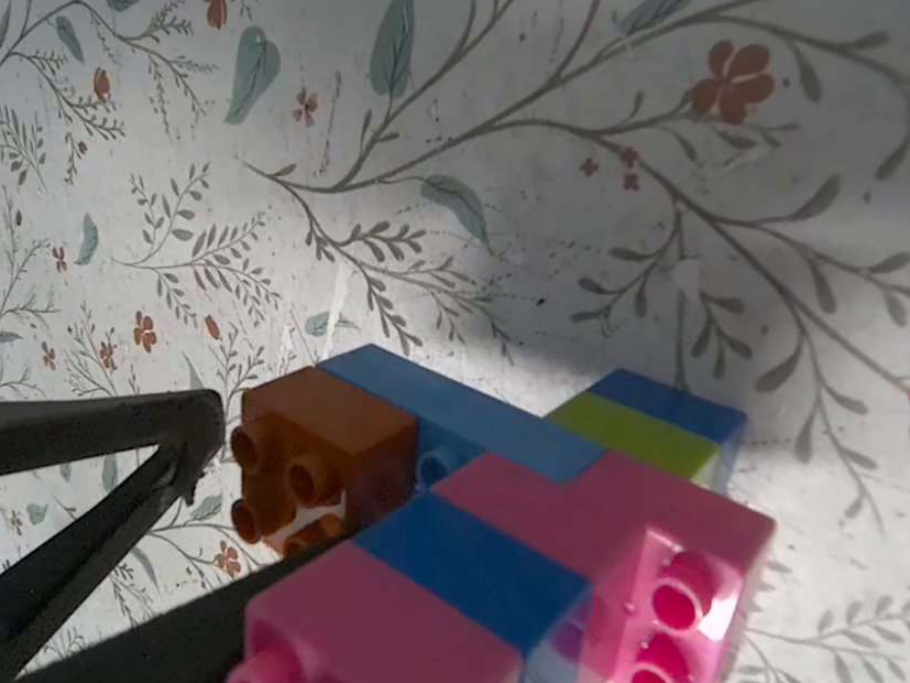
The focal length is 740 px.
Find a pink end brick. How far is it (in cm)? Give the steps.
Location: (666, 548)
Edges: (459, 507), (732, 624)
Size in pixels = √((732 − 459)² + (624 − 507)²) = 297 px
Physical size ≈ 4.5 cm
Depth = focal length × physical size ÷ size in pixels = 740 × 4.5 ÷ 297 = 11.2 cm
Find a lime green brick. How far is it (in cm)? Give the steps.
Location: (644, 437)
Edges: (561, 406), (717, 467)
Size in pixels = √((717 − 561)² + (467 − 406)²) = 168 px
Physical size ≈ 3.3 cm
Depth = focal length × physical size ÷ size in pixels = 740 × 3.3 ÷ 168 = 14.5 cm
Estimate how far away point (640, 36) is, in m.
0.16
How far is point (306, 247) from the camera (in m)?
0.24
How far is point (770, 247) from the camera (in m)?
0.15
